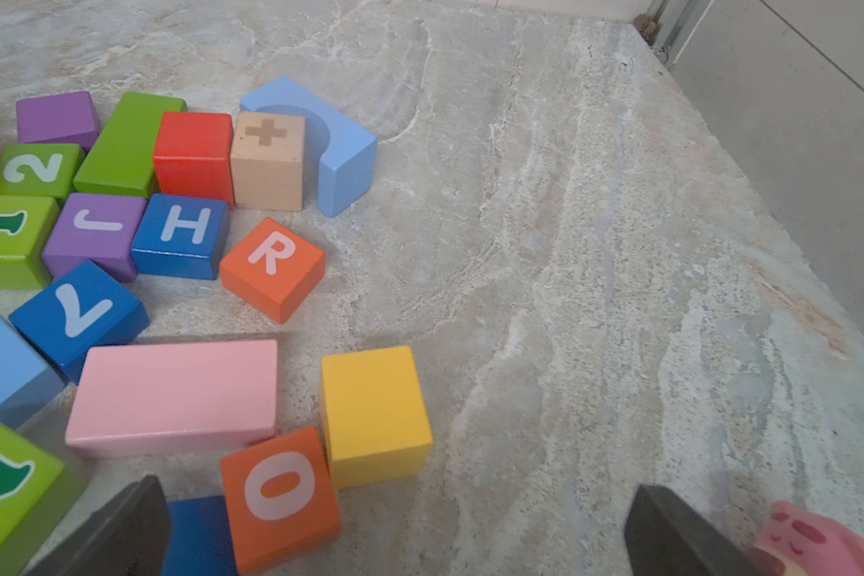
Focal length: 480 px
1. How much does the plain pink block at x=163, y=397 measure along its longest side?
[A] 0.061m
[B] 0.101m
A
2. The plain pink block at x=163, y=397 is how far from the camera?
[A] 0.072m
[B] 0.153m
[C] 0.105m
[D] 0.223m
B
